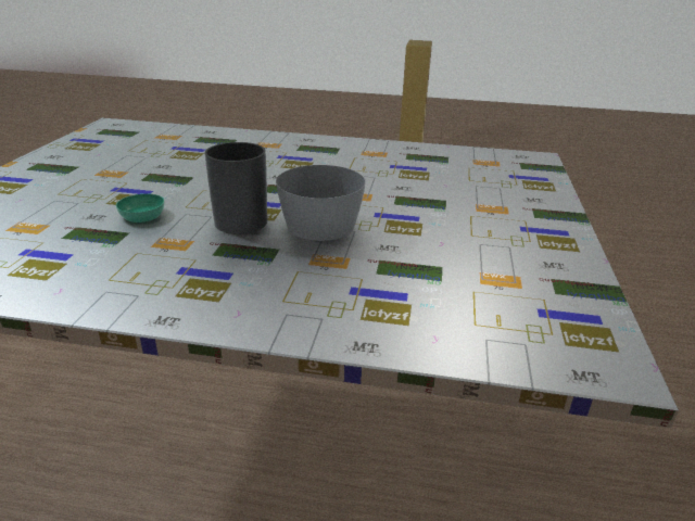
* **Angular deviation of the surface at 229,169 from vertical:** 0°
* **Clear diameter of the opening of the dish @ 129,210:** 0.075 m
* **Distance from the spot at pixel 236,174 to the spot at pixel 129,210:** 0.243 m
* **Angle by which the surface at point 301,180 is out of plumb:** 10°
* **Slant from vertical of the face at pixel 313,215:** 11°
